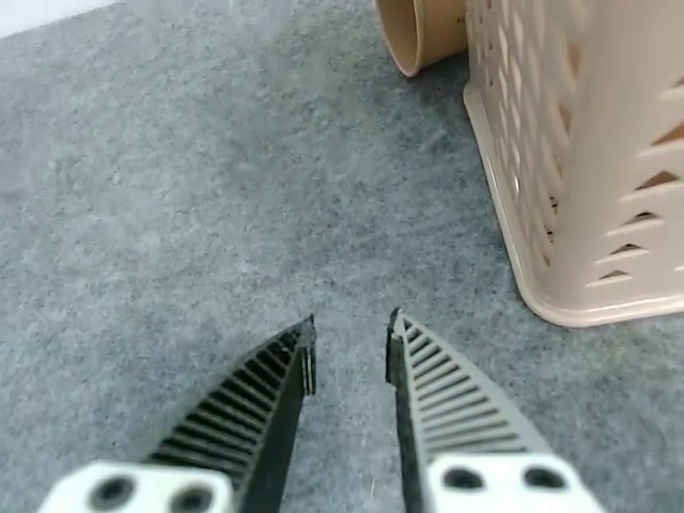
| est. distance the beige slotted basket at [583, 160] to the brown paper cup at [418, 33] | 149 mm |
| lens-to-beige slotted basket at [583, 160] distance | 107 mm |
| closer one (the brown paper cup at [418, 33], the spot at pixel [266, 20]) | The brown paper cup at [418, 33] |
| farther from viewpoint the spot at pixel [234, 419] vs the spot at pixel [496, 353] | The spot at pixel [496, 353] |
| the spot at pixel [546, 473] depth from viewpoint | 75 mm |
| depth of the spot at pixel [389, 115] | 257 mm |
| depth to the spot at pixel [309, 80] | 290 mm |
